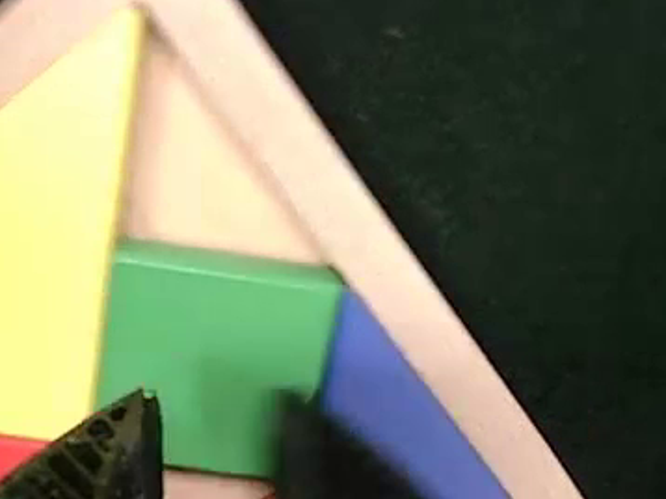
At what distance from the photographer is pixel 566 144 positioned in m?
0.128

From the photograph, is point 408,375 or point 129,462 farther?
point 408,375

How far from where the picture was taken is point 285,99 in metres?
0.119

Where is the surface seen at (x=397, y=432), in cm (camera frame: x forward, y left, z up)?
(13.6, -1.0, -3.0)

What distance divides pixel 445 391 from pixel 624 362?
30 mm

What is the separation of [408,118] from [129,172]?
0.136ft

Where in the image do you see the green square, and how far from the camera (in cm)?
[214, 339], 12.6 cm

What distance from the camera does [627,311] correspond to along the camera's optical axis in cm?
13.8

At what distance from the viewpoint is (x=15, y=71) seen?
0.371 ft

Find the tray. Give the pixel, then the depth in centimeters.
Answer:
[343, 229], 12.4 centimeters

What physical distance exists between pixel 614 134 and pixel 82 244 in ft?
0.260

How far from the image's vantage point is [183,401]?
129 mm

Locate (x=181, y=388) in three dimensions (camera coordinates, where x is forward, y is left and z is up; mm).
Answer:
(129, 24, -22)

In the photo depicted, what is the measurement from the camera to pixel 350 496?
105mm

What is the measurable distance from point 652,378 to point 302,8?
0.082 meters

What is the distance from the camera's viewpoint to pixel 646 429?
0.145m

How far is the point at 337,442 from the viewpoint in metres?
0.116
